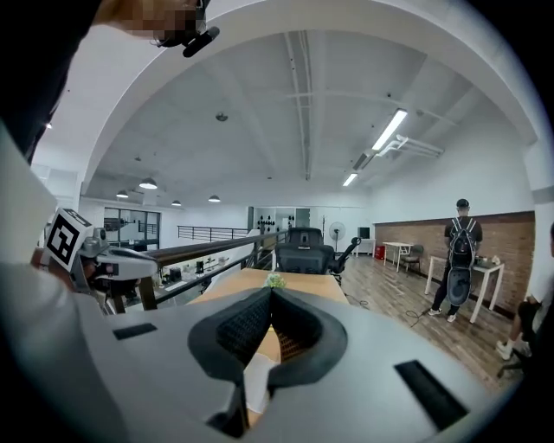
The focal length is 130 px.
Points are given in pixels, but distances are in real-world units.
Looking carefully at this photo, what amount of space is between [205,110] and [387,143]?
12.033ft

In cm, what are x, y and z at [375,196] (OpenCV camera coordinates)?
(394.4, -104.0, 438.4)

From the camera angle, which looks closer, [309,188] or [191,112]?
[191,112]

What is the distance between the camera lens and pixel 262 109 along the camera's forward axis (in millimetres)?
2101

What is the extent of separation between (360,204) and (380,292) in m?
3.86

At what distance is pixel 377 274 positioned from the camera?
268.0 cm

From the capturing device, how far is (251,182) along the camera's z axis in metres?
5.53

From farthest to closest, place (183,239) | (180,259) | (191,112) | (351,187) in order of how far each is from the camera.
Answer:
(183,239), (351,187), (191,112), (180,259)

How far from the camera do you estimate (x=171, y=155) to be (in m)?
3.34

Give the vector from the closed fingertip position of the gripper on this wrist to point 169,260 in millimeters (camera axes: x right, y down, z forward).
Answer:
(-524, 136, 430)

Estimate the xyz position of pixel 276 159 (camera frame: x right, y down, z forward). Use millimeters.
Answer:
(42, -2150, 4164)

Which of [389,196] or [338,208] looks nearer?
[389,196]

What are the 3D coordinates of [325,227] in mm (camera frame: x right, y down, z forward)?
(2052, 198, 5107)

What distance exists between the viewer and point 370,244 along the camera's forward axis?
4672 mm

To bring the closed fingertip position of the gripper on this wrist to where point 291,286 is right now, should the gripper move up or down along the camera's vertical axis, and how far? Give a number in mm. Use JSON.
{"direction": "down", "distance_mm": 374}

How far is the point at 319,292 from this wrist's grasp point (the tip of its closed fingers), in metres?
0.78

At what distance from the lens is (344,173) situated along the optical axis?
4.66m

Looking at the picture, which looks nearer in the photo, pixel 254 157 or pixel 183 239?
pixel 254 157

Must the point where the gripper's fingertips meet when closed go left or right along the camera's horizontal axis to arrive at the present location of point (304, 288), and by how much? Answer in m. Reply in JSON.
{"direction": "right", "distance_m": 0.196}

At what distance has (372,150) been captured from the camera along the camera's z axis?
220.0cm

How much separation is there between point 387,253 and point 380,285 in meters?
2.33

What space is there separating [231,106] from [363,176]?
15.163 feet

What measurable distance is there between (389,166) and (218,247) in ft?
15.97

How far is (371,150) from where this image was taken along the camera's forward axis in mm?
2214

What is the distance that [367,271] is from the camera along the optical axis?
301.2 centimetres

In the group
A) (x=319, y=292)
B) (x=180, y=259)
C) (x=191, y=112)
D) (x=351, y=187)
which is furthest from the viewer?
(x=351, y=187)

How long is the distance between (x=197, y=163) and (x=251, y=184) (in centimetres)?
231.3
